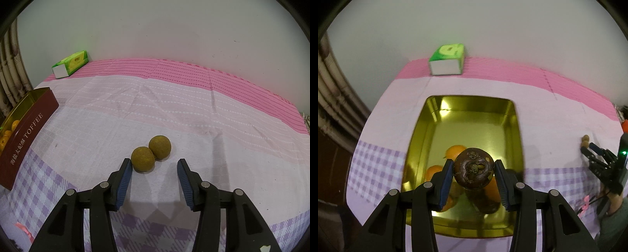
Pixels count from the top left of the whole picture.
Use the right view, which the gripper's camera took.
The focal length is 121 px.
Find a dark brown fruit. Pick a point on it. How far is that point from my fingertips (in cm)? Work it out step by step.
Where the fingertips would meet: at (473, 163), depth ≈ 13.1 cm
Dark brown fruit: at (473, 168), depth ≈ 10.2 cm
Ahead = object depth - fingertip depth = 10.2 - 13.1 = -2.9 cm
Right of the fingertips ≈ 0.0 cm
Down from the fingertips ≈ -0.3 cm
Distance = √(ahead² + right² + down²) = √((-2.9)² + 0.0² + (-0.3)²) = 2.9 cm
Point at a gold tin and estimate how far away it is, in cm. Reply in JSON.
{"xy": [519, 136], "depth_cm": 18.2}
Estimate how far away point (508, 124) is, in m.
0.240
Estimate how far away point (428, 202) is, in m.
0.064
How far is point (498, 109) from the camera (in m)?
0.243
